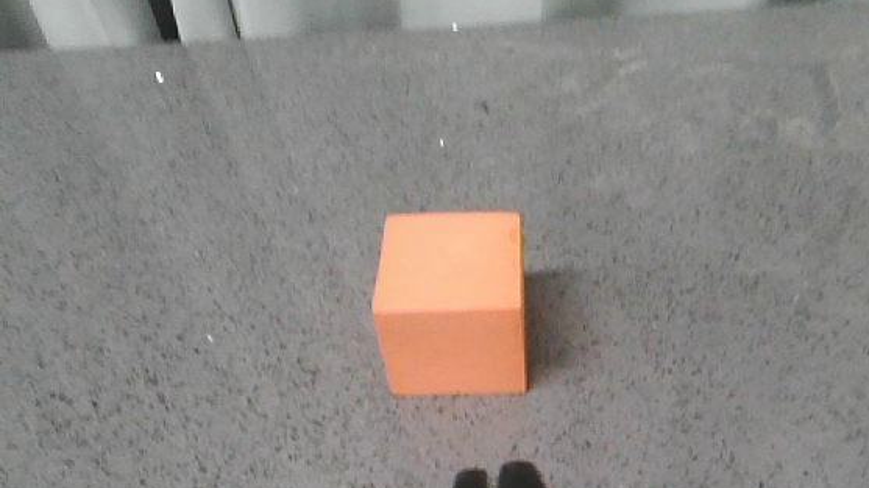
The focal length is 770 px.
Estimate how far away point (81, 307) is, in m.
0.396
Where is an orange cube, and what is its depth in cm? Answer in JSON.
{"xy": [448, 287], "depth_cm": 31.2}
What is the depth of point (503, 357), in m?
0.328
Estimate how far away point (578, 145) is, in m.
0.471
